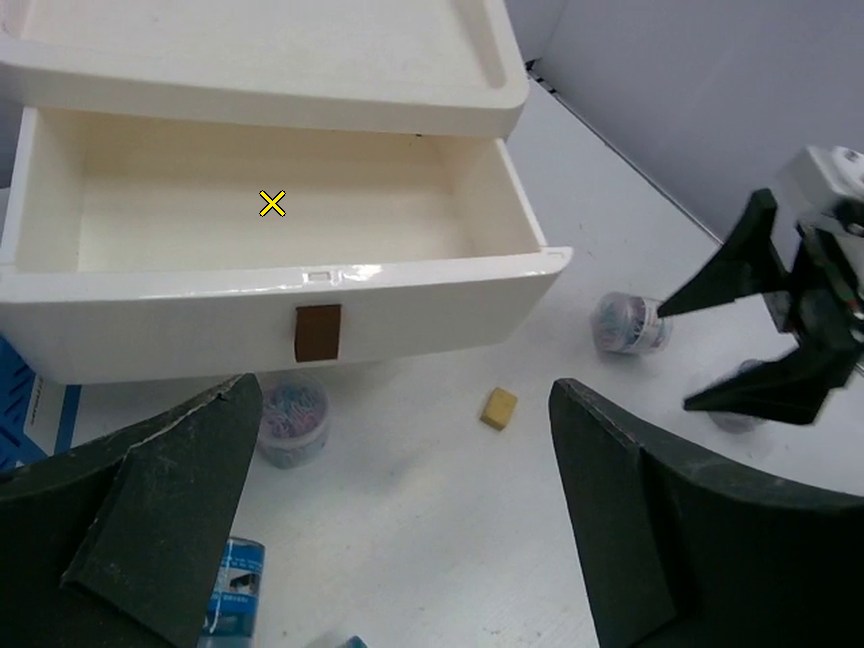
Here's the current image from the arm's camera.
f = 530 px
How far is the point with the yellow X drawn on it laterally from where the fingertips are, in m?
left by 0.089

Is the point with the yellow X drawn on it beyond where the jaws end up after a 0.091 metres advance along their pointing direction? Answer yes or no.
yes

